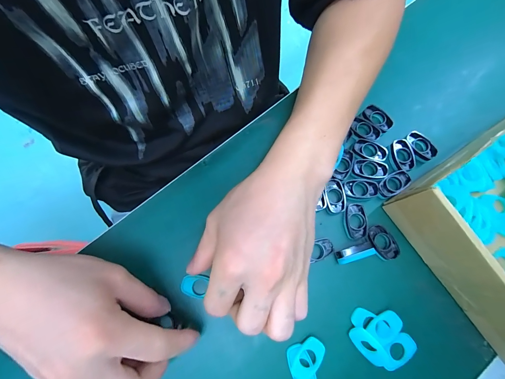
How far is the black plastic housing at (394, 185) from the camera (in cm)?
23.6
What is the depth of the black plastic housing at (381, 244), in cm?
22.6
